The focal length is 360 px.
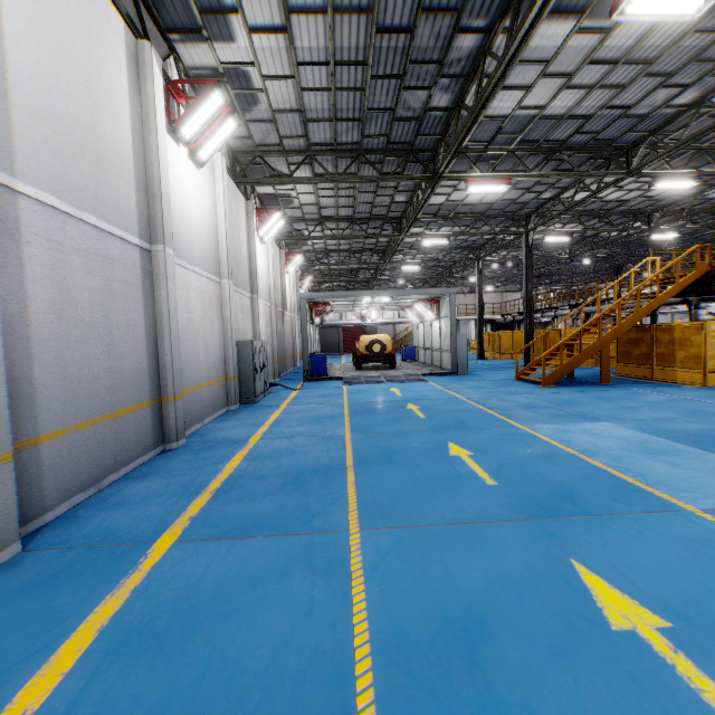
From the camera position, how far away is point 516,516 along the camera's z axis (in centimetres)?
412

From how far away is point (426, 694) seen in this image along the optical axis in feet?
6.96

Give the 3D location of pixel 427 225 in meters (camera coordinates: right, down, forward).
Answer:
(4.43, -8.39, 22.66)

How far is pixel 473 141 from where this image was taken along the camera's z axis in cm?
1309

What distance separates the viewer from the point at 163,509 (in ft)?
15.2

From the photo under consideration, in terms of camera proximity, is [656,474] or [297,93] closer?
[656,474]

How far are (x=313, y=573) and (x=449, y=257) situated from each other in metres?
32.7

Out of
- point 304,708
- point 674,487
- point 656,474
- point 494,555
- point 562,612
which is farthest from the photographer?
point 656,474

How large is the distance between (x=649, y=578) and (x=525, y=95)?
41.0ft

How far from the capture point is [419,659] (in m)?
2.35

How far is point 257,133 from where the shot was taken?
39.8 ft

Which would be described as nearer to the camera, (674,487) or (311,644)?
(311,644)

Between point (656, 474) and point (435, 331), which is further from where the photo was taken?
point (435, 331)

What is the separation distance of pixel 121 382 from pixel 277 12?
328 inches

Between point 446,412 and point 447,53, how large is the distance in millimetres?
9120

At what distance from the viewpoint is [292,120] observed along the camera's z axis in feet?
37.6

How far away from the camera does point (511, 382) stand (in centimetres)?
1516

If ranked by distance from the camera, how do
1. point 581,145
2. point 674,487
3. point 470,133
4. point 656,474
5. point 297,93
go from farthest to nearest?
1. point 581,145
2. point 470,133
3. point 297,93
4. point 656,474
5. point 674,487

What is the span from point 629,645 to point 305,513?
317cm

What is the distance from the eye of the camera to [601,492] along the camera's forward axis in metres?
4.66

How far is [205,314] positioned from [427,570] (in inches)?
342

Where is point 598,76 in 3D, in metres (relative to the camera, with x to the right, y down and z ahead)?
(6.74, -7.87, 10.02)

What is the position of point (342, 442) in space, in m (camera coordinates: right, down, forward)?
(-0.31, 1.75, 7.31)
